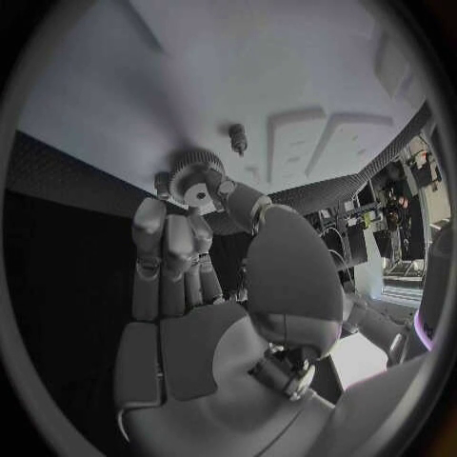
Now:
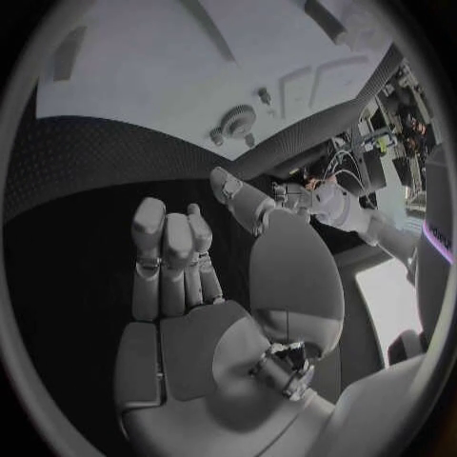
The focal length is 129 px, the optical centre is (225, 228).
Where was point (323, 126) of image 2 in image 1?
[315, 198]
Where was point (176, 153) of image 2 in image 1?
[117, 192]
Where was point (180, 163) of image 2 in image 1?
[127, 203]
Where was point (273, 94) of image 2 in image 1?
[255, 140]
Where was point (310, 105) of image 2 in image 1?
[308, 170]
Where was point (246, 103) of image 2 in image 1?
[207, 146]
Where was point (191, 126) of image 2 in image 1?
[123, 162]
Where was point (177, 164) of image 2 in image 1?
[123, 203]
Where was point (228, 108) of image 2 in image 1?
[178, 146]
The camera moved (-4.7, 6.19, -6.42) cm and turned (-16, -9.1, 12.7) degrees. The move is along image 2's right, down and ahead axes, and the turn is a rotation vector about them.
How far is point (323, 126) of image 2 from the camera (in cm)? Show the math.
In image 1: (315, 198)
Lens distortion: too large to triangulate
Depth ≈ 30.9 cm
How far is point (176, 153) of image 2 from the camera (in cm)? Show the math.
In image 1: (117, 192)
Lens distortion: too large to triangulate
Depth ≈ 21.3 cm
